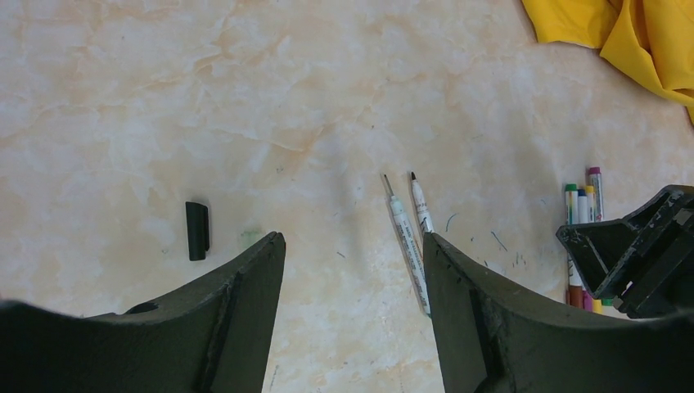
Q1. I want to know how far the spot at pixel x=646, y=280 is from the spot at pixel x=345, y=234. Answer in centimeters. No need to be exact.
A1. 21 centimeters

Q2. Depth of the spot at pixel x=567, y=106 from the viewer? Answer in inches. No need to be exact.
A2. That's 14 inches.

